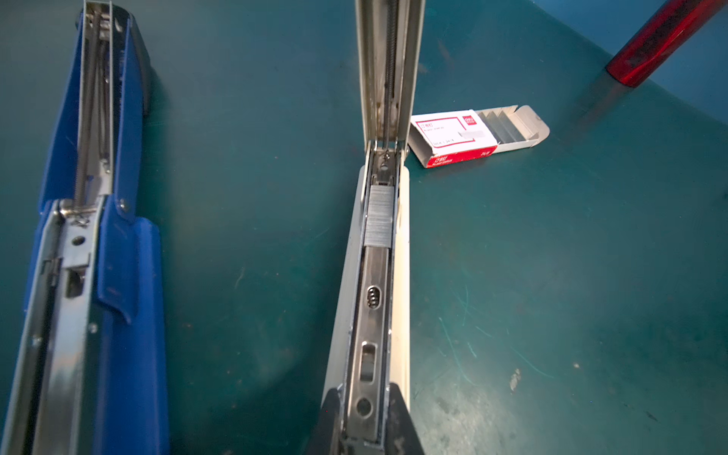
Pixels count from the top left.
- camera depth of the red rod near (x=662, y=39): 0.289 m
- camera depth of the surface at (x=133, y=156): 0.124 m
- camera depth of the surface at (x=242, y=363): 0.109 m
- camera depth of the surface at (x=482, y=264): 0.158 m
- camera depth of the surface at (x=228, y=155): 0.153 m
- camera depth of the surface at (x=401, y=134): 0.114 m
